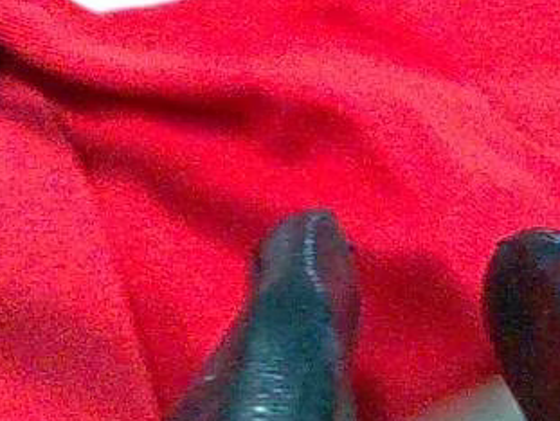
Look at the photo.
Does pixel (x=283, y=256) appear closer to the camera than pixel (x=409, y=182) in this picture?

yes

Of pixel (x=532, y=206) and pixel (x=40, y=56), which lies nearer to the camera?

pixel (x=532, y=206)

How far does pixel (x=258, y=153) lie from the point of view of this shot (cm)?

15.5 cm

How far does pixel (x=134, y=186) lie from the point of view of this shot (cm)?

15.8 cm

